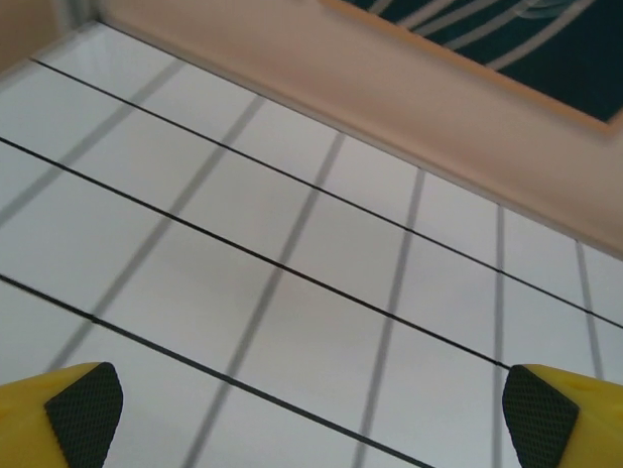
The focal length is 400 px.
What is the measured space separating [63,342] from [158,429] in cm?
8.4

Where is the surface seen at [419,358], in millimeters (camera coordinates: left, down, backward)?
(-86, 99, -316)

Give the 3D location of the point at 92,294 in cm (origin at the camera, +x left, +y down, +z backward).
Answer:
(15.3, 4.2, -27.4)

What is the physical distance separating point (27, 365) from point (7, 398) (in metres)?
0.208

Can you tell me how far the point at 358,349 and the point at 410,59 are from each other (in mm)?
296

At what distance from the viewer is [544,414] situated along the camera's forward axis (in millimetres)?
80

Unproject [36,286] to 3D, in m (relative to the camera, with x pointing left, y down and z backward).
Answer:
(0.187, 0.036, -0.266)

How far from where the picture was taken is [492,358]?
1.097ft

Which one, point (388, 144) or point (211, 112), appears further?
point (388, 144)

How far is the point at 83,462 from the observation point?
8.0 cm

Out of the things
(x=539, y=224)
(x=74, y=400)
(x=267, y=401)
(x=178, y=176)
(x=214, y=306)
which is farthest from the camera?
(x=539, y=224)

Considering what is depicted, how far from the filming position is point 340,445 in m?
0.261

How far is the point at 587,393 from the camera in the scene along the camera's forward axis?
7.5 centimetres

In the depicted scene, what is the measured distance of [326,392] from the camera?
279 mm

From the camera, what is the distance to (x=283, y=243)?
344 mm

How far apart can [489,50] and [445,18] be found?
0.053 metres

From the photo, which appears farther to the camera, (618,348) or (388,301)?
(618,348)

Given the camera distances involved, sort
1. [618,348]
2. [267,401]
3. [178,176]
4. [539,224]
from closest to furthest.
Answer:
[267,401] < [178,176] < [618,348] < [539,224]

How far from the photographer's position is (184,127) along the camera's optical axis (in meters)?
0.392

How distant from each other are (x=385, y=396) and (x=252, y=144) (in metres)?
0.264

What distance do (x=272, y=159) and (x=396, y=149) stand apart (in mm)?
153

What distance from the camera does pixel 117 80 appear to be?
40.5 cm
